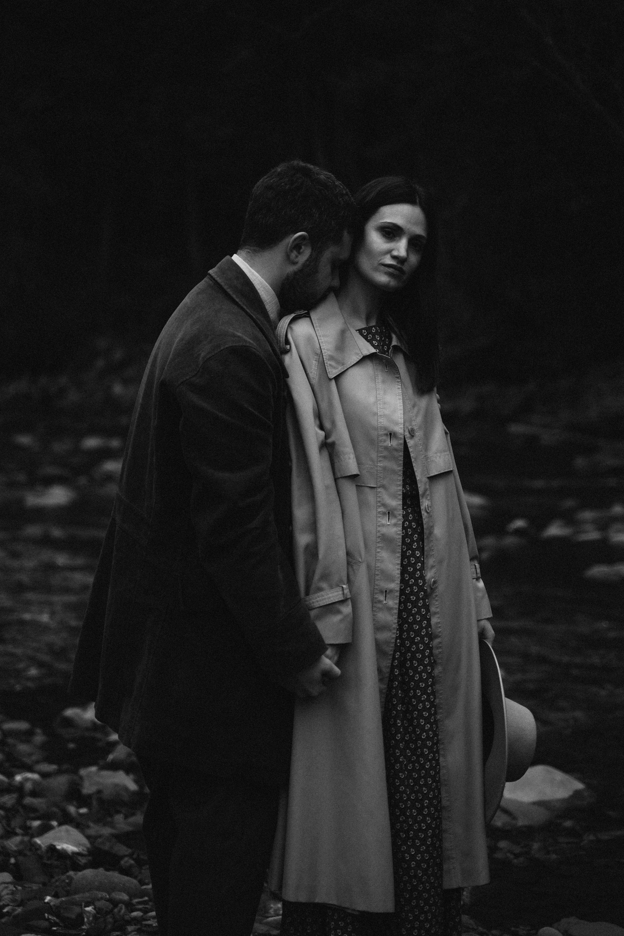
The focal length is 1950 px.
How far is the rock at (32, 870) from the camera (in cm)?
495.0
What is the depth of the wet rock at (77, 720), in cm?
685.0
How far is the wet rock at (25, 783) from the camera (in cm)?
583.0
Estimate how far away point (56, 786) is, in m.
5.710
